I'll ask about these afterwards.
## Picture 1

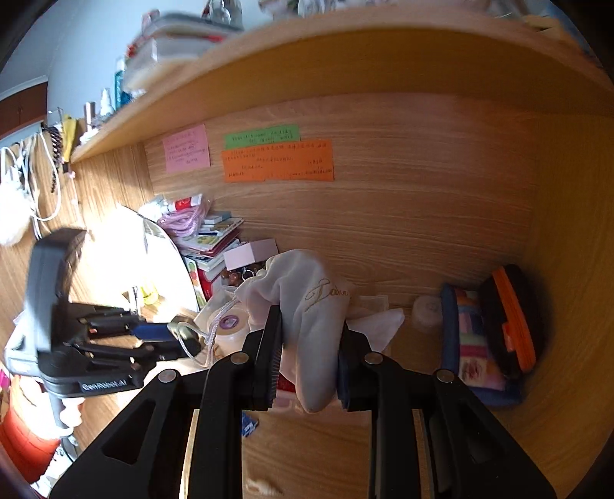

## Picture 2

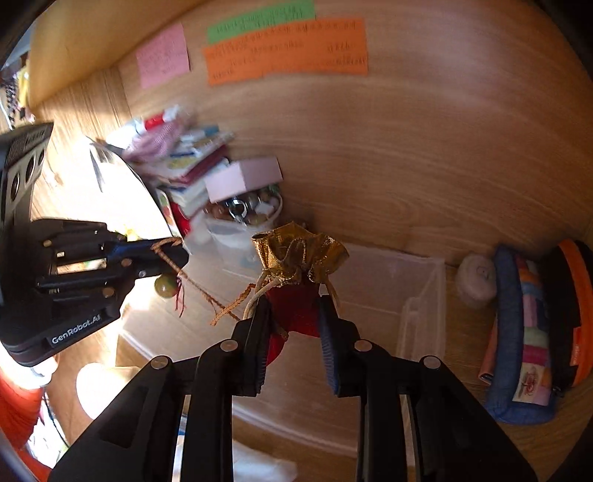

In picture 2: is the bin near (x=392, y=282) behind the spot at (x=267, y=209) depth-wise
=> No.
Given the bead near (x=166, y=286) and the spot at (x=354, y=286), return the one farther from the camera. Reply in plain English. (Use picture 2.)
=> I'd go with the spot at (x=354, y=286).
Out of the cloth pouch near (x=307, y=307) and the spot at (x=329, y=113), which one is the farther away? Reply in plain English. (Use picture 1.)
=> The spot at (x=329, y=113) sits farther back.
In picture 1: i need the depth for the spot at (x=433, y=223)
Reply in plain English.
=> I'd say 29.0 centimetres.
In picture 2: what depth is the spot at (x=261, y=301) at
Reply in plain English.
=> Approximately 11.1 centimetres.
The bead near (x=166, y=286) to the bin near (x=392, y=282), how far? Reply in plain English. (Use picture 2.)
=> Close to 20.9 centimetres.
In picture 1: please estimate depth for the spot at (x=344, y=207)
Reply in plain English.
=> The depth is 33.3 centimetres.
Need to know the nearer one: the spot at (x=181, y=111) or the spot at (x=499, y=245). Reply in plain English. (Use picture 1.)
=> The spot at (x=181, y=111) is closest.
